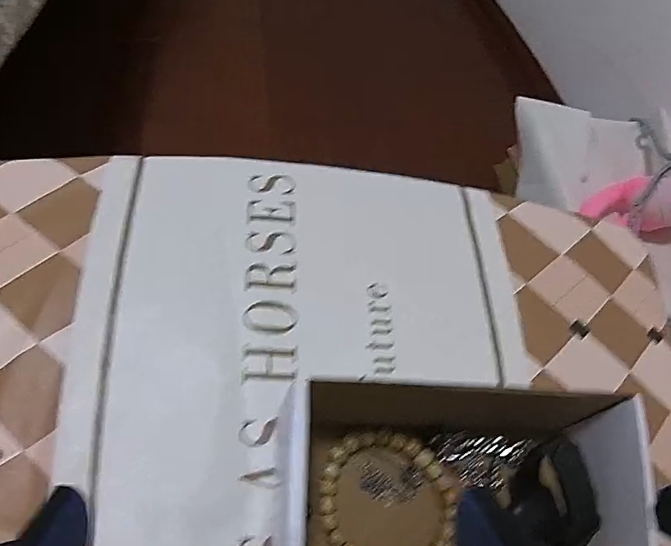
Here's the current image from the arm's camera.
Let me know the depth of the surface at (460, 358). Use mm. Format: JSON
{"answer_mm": 289}
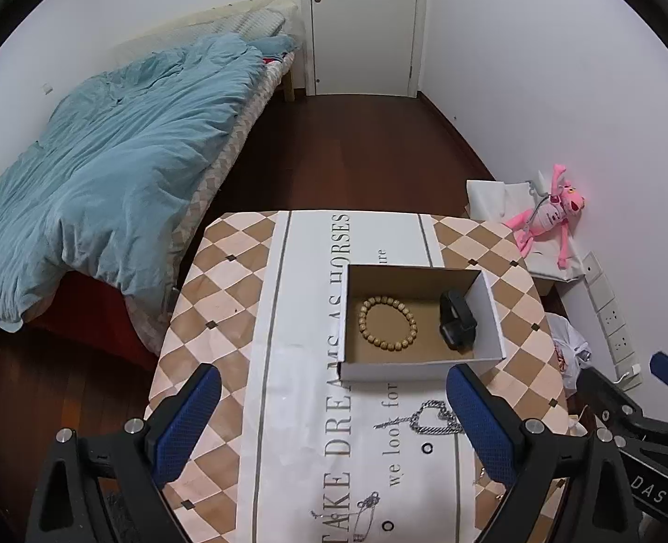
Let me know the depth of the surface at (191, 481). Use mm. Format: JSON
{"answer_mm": 231}
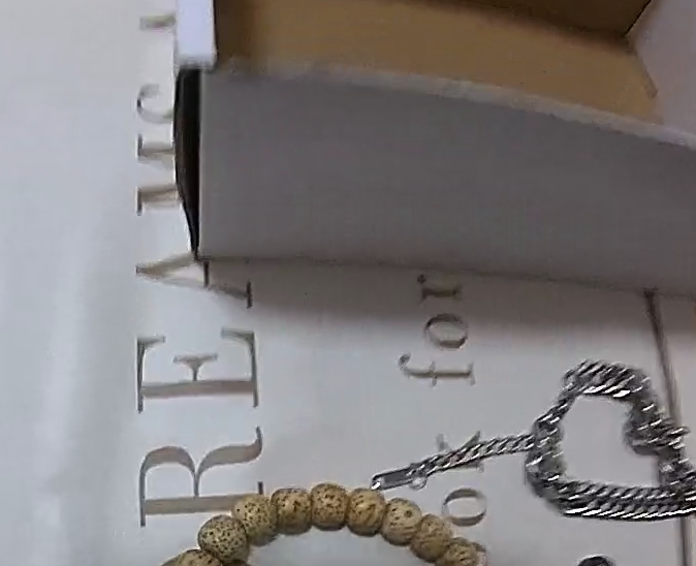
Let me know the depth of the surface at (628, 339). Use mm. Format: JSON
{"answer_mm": 177}
